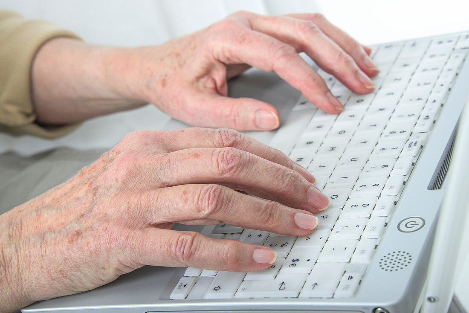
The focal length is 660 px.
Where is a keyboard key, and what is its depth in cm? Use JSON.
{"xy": [273, 287], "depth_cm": 30.2}
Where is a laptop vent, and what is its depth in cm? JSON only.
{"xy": [443, 166], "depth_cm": 33.9}
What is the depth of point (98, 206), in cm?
34.8
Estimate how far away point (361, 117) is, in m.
0.39
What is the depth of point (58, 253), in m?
0.35
